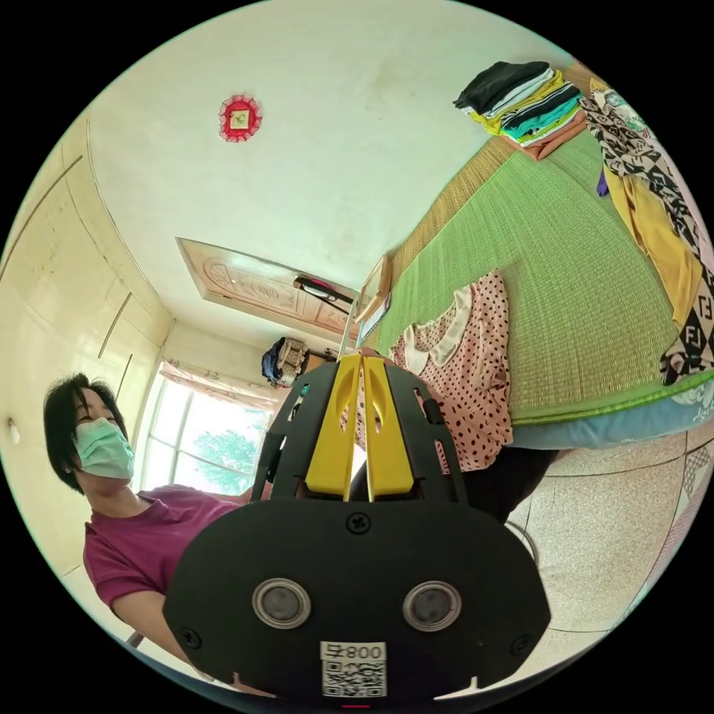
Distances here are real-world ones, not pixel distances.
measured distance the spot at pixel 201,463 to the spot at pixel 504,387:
4.03 meters
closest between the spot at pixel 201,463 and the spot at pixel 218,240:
the spot at pixel 218,240
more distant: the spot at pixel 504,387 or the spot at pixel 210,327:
the spot at pixel 210,327
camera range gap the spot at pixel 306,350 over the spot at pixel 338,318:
0.52 meters
